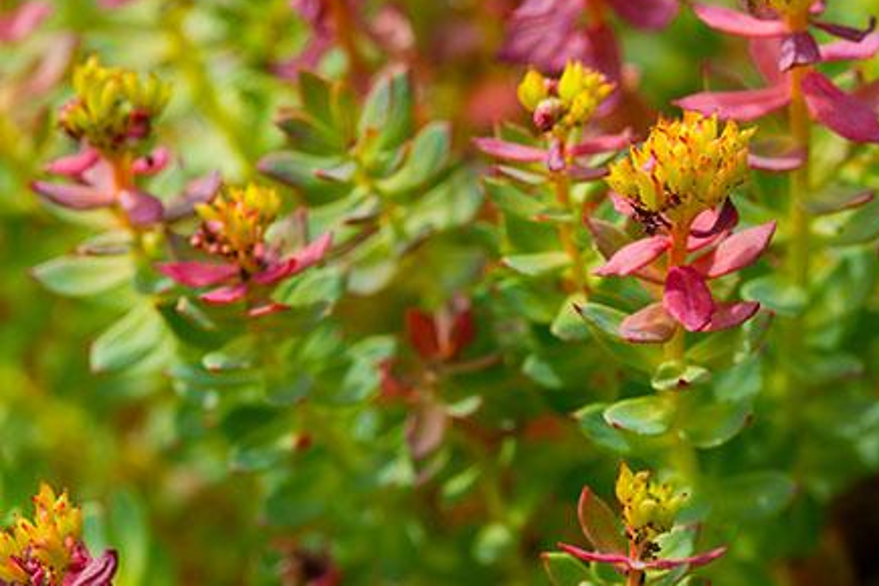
approx. length of the pink petal at (738, 102) (millimetres): 20
the green leaf at (85, 273) physical width (millimetres): 7
est. length of the green leaf at (85, 273) (millimetres): 18
the pink petal at (738, 102) z distance from camera (millimetres): 447
est. distance the pink petal at (738, 102) to the green leaf at (85, 273) (millimetres): 126
